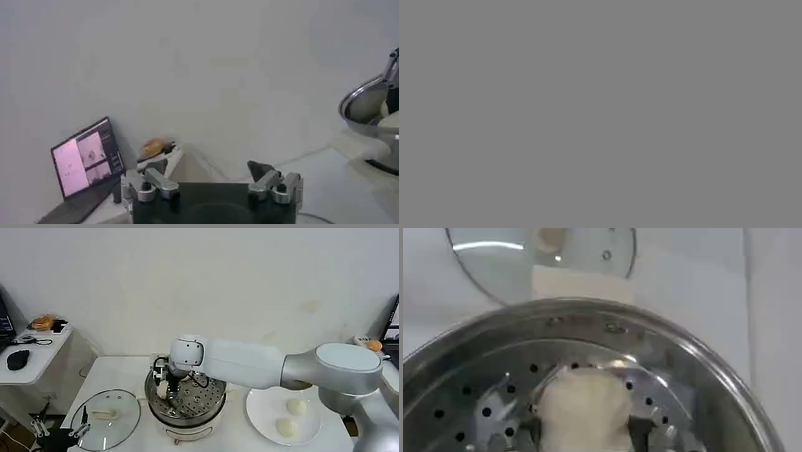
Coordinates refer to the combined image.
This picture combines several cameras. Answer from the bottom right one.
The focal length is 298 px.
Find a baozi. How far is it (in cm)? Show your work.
Location: (582, 411)
Opposite edges: (537, 410), (631, 410)
Size in the image = 631 - 537 = 94 px
Real size ~ 6.4 cm
Depth = focal length * real size / size in the image = 298 * 6.4 / 94 = 20.3 cm
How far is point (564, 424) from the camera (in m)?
0.189
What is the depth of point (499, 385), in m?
0.229
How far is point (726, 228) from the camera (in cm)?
55.7
